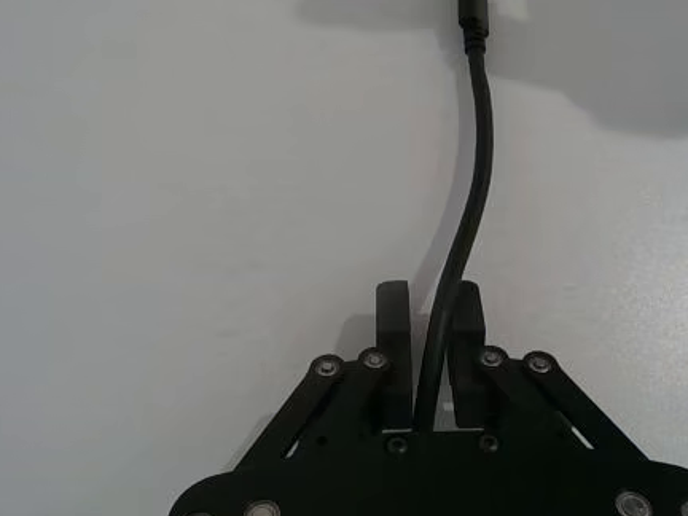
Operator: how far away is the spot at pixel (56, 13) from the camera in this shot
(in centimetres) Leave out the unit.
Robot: 23.9
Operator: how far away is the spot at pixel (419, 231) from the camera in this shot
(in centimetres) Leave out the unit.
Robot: 19.4
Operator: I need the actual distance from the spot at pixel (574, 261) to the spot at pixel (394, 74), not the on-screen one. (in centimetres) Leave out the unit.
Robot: 8.6
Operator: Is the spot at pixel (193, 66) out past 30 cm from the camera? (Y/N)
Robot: N
